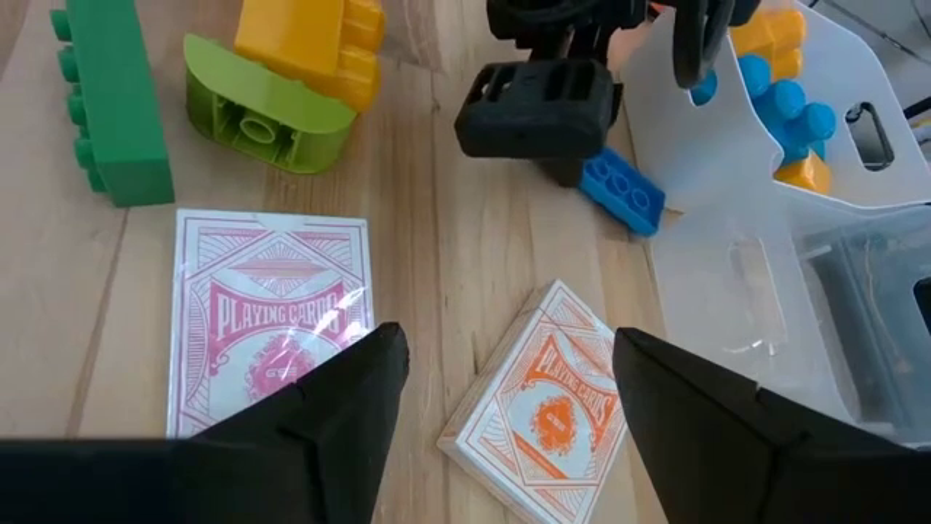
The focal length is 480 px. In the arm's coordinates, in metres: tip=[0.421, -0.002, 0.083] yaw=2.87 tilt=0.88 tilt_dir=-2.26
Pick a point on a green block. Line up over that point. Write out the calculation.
Green block: pixel (109, 117)
Spot straight below the gripper: (387, 399)
Gap right in the image ≈ -0.106 m
Gap up in the image ≈ 0.072 m
Image right, in the arm's axes = (cos(yaw), sin(yaw)) = (cos(2.87), sin(2.87)) = (-0.963, 0.268)
Image up, in the arm's axes = (-sin(yaw), cos(yaw)) = (-0.268, -0.963)
Move = gap right * image right + gap up * image up = -0.106 * (-0.963, 0.268) + 0.072 * (-0.268, -0.963) = (0.083, -0.098) m
Goal = tip + move = (0.421, -0.002) + (0.083, -0.098) = (0.504, -0.100) m
Distance to move = sqrt(0.083^2 + (-0.098)^2) = 0.128 m
Lined up to begin with (within 0.02 m)? 0.128 >= 0.02, so no
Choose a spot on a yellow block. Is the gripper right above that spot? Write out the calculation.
Yellow block: pixel (298, 45)
Spot straight below the gripper: (387, 399)
Gap right in the image ≈ -0.058 m
Gap up in the image ≈ 0.125 m
Image right, in the arm's axes = (cos(yaw), sin(yaw)) = (cos(2.87), sin(2.87)) = (-0.963, 0.268)
Image up, in the arm's axes = (-sin(yaw), cos(yaw)) = (-0.268, -0.963)
Move = gap right * image right + gap up * image up = -0.058 * (-0.963, 0.268) + 0.125 * (-0.268, -0.963) = (0.022, -0.136) m
Goal = tip + move = (0.421, -0.002) + (0.022, -0.136) = (0.443, -0.138) m
Distance to move = sqrt(0.022^2 + (-0.136)^2) = 0.138 m
Lined up (within 0.02 m)? 0.138 >= 0.02, so no
